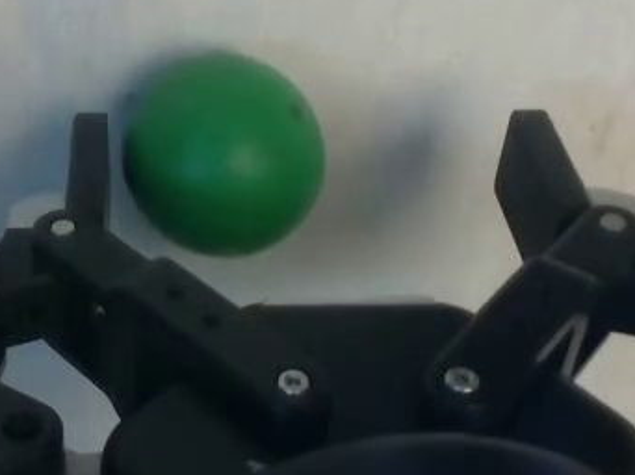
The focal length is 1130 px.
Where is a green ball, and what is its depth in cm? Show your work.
Position in the image: (223, 153)
Edge pixels: (151, 82), (294, 225)
Apparent size = √((294 - 151)² + (225 - 82)²) = 202 px
True size ≈ 4.3 cm
Distance = focal length · true size / apparent size = 1130 · 4.3 / 202 = 24.1 cm
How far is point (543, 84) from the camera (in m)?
0.270
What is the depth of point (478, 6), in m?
0.255
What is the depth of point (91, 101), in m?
0.257
